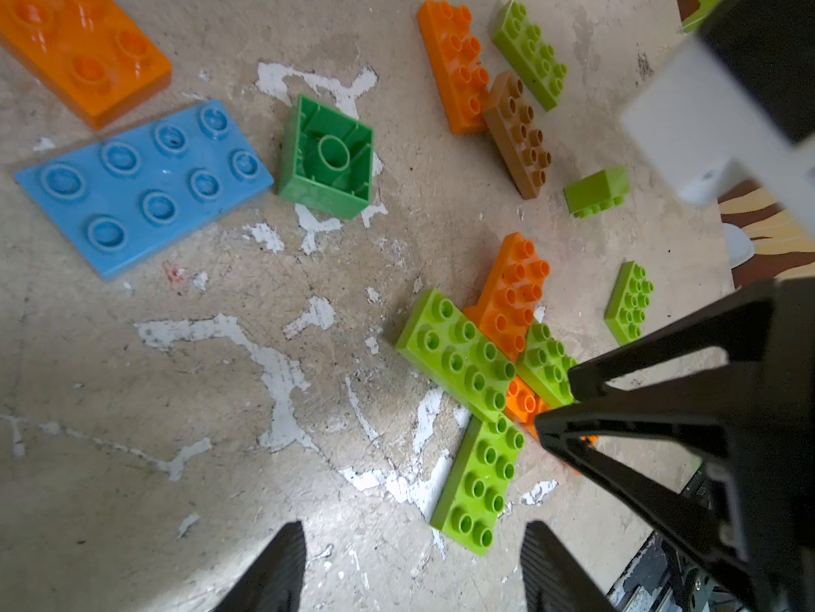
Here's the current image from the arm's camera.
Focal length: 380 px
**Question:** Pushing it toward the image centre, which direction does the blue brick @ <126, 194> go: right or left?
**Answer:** Right.

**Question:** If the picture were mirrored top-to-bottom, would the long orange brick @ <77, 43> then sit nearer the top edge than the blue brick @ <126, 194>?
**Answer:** No.

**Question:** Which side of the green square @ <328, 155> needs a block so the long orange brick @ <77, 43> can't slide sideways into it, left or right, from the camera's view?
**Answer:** Left.

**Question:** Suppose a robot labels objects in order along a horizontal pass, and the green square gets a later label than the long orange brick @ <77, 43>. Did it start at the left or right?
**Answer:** Left.

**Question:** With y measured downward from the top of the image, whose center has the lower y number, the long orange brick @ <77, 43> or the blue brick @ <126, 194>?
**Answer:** The long orange brick.

